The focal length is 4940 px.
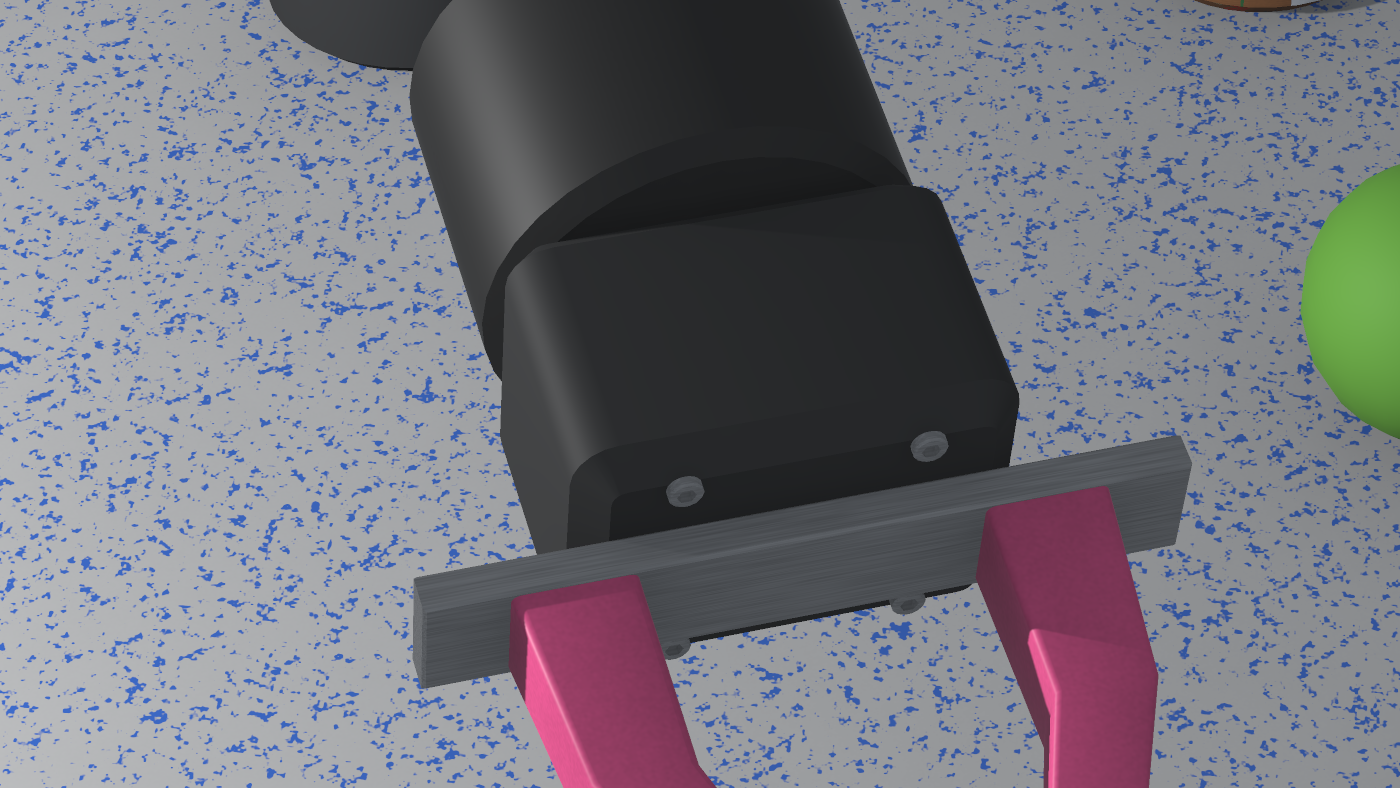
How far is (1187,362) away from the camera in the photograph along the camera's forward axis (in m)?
1.045

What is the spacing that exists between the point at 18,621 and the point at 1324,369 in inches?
10.63

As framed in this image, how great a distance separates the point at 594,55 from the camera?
686 millimetres

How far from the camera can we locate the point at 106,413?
40.83 inches

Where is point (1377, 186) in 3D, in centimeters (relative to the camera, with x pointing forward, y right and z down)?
(100.7, 13.8, -4.2)

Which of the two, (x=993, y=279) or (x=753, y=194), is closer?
(x=753, y=194)

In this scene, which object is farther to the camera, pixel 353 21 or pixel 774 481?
pixel 353 21

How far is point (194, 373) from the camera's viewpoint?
1046mm

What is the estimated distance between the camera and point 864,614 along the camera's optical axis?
3.250 ft

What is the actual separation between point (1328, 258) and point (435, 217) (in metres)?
0.202

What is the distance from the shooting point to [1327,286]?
1.002 meters

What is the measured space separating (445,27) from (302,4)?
0.414 m

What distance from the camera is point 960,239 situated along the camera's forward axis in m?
1.076

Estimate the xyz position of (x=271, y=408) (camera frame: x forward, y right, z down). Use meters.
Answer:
(1.038, -0.090, 0.003)

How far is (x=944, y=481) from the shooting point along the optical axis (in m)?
0.669

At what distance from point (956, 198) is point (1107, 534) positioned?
0.425m

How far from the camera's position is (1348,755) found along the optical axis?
0.960 m

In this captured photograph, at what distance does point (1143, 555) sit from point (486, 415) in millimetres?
142

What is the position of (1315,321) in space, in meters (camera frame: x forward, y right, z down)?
(1.007, 0.126, -0.015)

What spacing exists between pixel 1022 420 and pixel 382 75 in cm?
18.2
